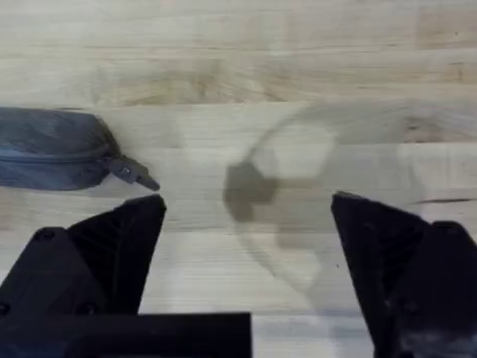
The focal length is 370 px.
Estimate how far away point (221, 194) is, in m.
0.394
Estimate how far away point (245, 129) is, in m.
0.387
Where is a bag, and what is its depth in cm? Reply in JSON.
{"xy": [39, 148], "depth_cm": 33.0}
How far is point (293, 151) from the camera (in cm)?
38.3
